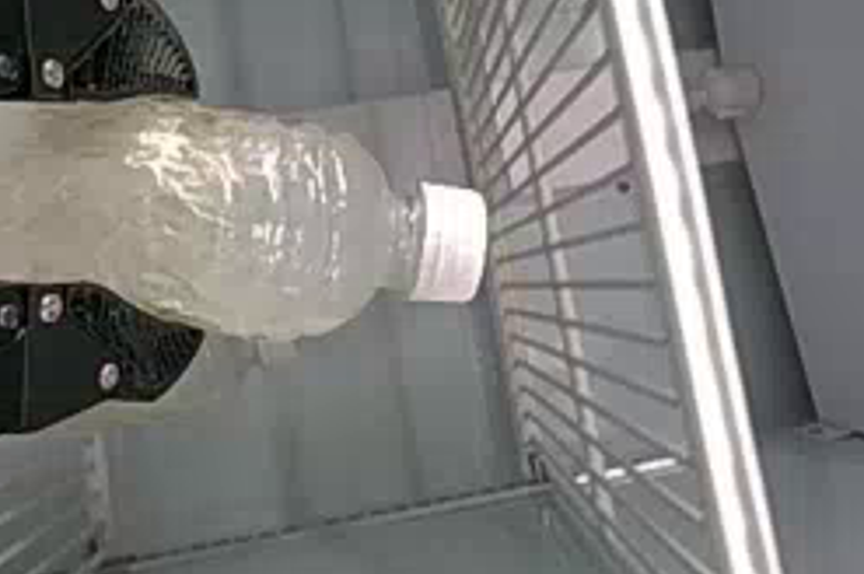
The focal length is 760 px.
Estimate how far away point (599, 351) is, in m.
0.544
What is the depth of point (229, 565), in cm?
44.1
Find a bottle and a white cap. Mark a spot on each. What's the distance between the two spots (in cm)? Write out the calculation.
Bottle: pixel (225, 215), depth ≈ 15.4 cm
White cap: pixel (452, 208), depth ≈ 17.1 cm
Offset in the image plane ≈ 4.6 cm
Depth offset = 17.1 - 15.4 = 1.7 cm
Distance = √(offset in the image plane² + depth offset²) = √(4.6² + 1.7²) = 4.9 cm
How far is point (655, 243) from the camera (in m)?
0.196
